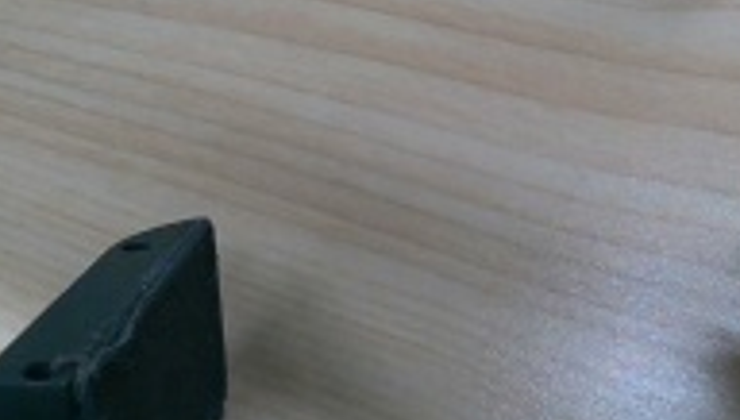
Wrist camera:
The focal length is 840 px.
depth diff pixel column 541, row 186 - pixel column 179, row 418 ... 37 mm
distance camera to pixel column 260, row 159 ... 123 mm
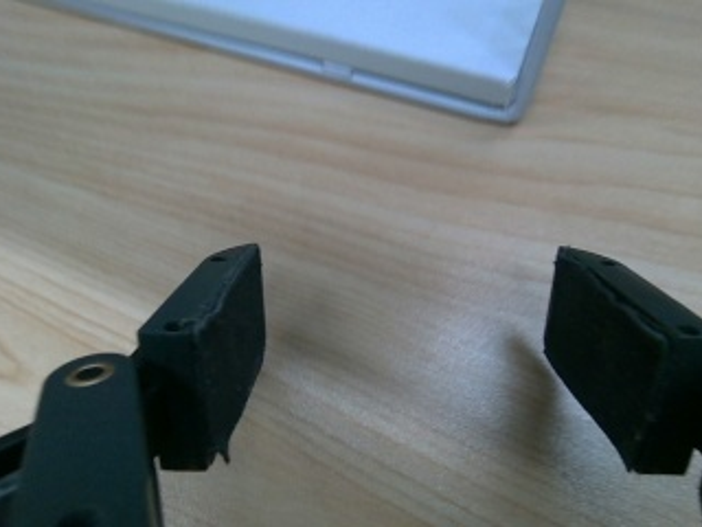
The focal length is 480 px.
distance camera to pixel column 556, row 236 ... 125 mm
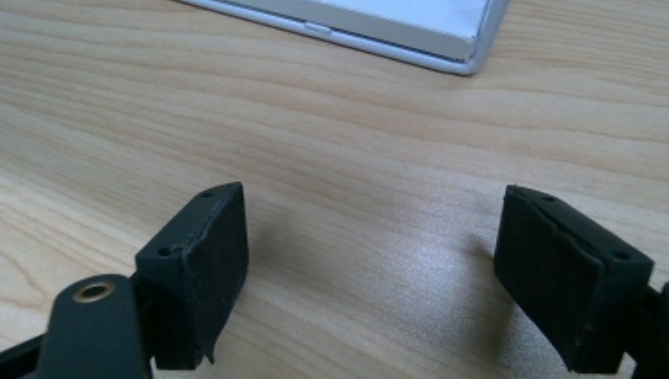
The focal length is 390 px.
distance camera to pixel column 614, row 29 ... 151 mm
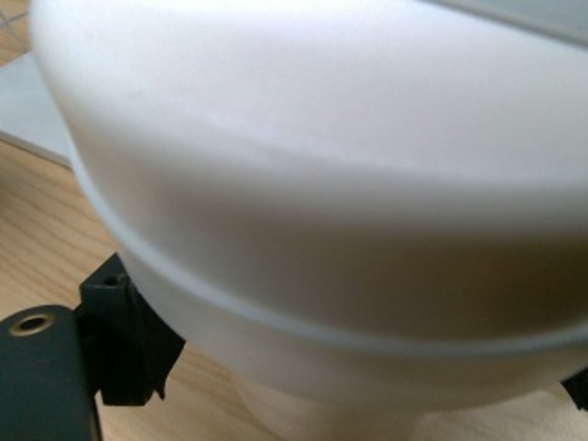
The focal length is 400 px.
distance camera to pixel column 17, row 278 ... 197 mm
